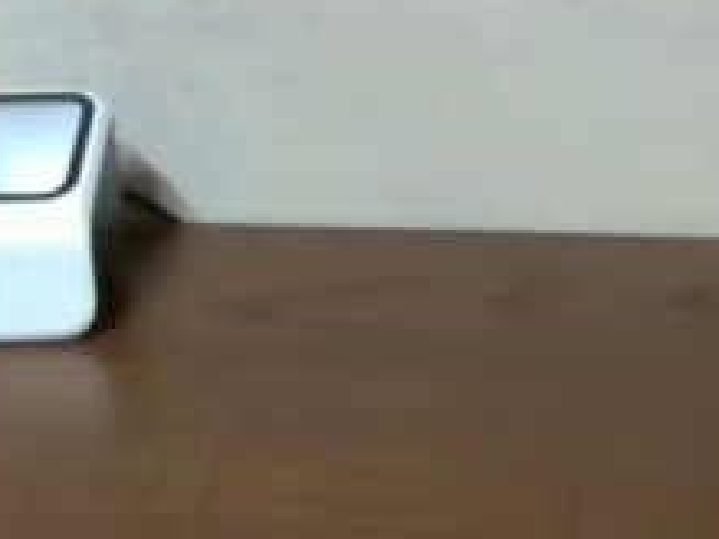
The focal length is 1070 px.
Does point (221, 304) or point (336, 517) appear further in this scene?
point (221, 304)

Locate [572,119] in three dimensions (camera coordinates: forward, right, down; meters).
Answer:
(0.576, 0.115, -0.079)

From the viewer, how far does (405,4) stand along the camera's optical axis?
1.851 ft

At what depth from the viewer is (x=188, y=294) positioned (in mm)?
553

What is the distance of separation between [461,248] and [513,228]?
35mm

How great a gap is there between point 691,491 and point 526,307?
0.158 m

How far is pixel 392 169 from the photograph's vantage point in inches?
23.73

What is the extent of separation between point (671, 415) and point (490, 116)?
0.699 feet

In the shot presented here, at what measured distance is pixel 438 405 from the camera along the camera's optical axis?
446mm

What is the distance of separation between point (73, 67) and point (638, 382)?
351 millimetres

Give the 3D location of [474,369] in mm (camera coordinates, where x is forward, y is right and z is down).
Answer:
(474, 52, 45)

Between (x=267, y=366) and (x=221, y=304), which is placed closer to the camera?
(x=267, y=366)

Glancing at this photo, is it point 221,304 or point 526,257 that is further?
point 526,257

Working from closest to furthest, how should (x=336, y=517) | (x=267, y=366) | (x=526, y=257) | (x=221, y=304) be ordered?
1. (x=336, y=517)
2. (x=267, y=366)
3. (x=221, y=304)
4. (x=526, y=257)

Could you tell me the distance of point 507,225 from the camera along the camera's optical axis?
606 millimetres

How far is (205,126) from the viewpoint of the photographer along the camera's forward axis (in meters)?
0.608

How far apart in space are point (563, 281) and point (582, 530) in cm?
20.3

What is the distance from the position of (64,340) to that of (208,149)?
15.3 centimetres

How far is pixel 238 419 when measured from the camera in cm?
44.4

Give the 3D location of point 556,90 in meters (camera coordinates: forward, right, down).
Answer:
(0.571, 0.105, -0.093)

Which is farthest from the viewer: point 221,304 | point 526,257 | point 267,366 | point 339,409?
point 526,257

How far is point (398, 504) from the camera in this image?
0.388m

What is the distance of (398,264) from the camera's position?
0.574 metres
